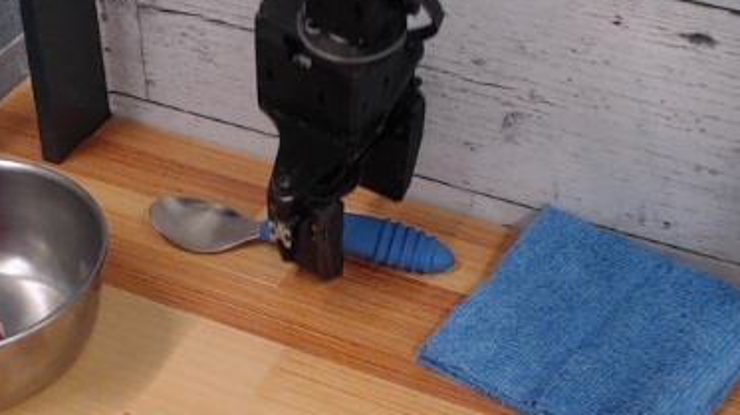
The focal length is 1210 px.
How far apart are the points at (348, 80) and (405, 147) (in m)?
0.077
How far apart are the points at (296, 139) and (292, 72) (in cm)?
2.6
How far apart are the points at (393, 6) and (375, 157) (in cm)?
10.8
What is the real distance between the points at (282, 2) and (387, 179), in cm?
11.0
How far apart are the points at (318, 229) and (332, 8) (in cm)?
8.6
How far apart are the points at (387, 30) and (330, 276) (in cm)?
11.0
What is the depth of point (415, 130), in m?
0.502
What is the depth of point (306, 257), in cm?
50.3
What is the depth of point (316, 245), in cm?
47.7
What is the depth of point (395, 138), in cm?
50.7
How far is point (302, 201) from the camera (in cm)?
46.1
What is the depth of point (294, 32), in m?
0.435
